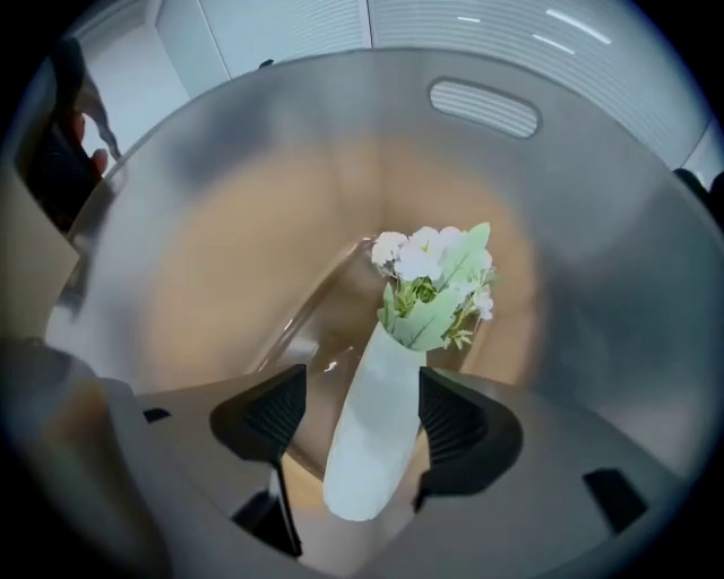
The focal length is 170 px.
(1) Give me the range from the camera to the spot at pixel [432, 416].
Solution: around 6.8 centimetres
